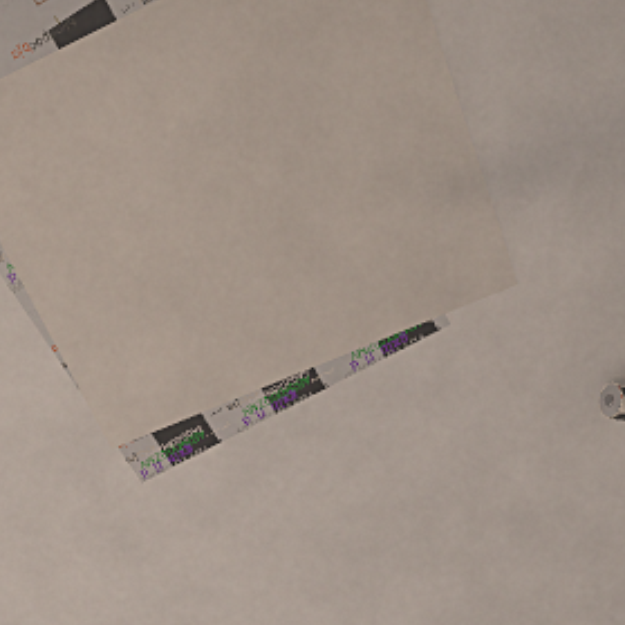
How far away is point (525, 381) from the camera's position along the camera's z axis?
429 millimetres

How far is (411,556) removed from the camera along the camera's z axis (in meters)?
0.454

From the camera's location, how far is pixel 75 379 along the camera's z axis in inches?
15.13

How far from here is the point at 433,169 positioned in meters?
0.382

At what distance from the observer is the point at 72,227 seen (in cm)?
35.9

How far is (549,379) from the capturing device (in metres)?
0.431

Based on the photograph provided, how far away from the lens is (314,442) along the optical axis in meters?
0.420
